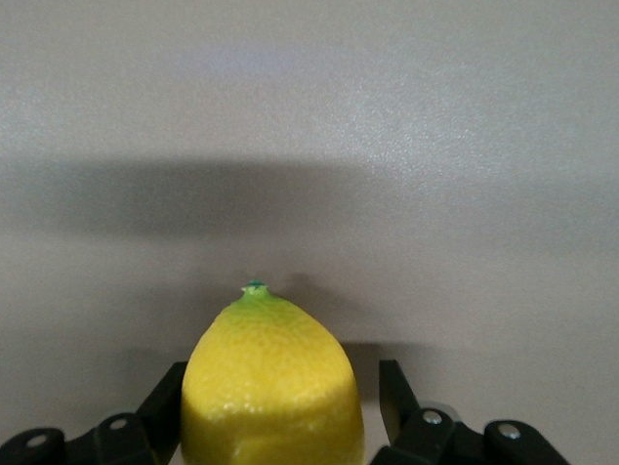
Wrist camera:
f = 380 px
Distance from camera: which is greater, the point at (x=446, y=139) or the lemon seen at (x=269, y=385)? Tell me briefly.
The point at (x=446, y=139), I'd say.
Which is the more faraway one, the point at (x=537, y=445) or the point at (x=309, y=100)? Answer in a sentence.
The point at (x=309, y=100) is deeper.
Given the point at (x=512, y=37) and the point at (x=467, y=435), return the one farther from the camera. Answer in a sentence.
I think the point at (x=512, y=37).
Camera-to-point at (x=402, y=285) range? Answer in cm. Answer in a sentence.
It's 15 cm away.
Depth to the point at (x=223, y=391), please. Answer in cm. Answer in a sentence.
The point at (x=223, y=391) sits about 11 cm away.
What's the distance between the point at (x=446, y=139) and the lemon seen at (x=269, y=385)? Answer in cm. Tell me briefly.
Just about 11 cm.
